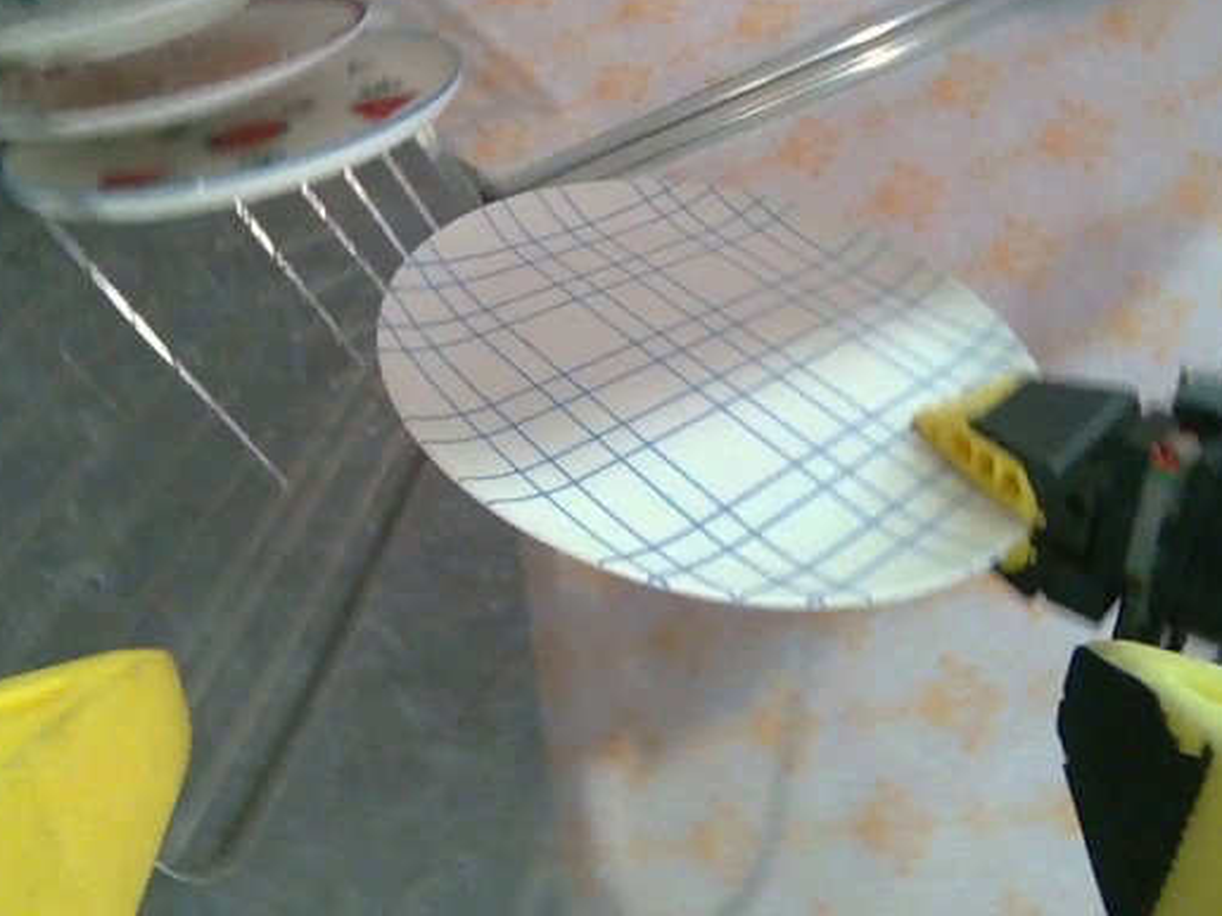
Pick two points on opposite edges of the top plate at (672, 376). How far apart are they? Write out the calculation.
Real span: about 19.2 cm
Opposite edges: (381, 338), (910, 427)
Apparent span = sqrt((910 - 381)^2 + (427 - 338)^2) = 536 px
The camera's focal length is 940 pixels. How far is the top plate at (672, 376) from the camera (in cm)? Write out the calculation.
Distance from the camera = focal length * real span / apparent span = 940 * 19.2 / 536 = 33.7 cm
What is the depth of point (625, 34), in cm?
70.1
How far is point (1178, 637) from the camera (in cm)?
27.1
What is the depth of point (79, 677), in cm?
8.4
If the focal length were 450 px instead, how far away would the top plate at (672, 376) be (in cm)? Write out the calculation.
Distance from the camera = focal length * real span / apparent span = 450 * 19.2 / 536 = 16.1 cm
